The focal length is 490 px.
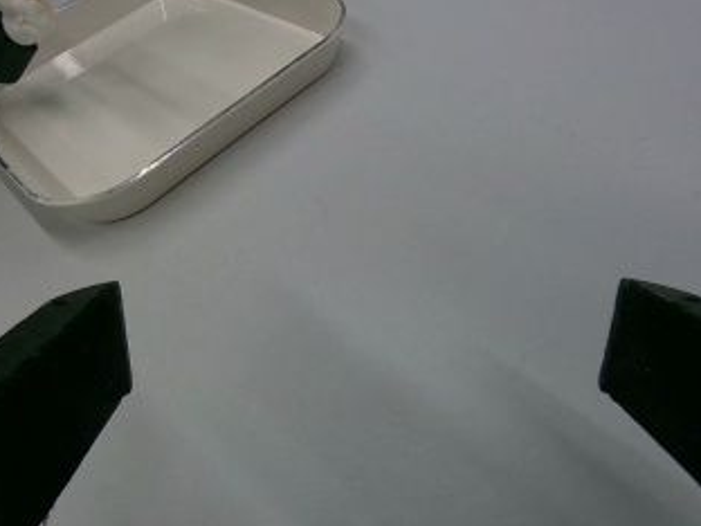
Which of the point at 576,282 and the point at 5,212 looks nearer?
the point at 576,282

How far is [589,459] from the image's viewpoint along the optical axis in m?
0.112

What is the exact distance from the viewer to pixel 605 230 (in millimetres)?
148

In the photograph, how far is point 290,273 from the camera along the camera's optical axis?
15.1 cm

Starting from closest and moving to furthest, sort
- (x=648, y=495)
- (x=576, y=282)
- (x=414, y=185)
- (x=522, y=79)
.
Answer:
(x=648, y=495) < (x=576, y=282) < (x=414, y=185) < (x=522, y=79)

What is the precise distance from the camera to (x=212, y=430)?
12.5 centimetres

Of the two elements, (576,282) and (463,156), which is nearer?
(576,282)

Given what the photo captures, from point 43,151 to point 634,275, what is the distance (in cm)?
22.5

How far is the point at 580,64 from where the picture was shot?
7.63 inches

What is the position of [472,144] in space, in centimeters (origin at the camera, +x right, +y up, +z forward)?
(4.3, 4.2, 17.5)

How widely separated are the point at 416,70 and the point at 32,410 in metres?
0.188

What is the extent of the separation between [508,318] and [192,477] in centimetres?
9.2

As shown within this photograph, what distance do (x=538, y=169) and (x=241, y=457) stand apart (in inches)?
5.00

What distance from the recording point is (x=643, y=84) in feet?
0.602

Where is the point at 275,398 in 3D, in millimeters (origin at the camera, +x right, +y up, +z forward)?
(-20, -36, 128)

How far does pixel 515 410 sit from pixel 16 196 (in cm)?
19.9

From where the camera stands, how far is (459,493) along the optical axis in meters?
0.111

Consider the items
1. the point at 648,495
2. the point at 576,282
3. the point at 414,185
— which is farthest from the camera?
the point at 414,185

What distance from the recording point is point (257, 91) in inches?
7.02

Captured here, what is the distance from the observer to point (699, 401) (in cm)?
7.4

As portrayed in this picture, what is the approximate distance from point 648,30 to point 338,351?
18.1 centimetres

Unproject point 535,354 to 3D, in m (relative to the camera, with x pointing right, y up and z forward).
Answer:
(0.047, -0.023, 0.128)
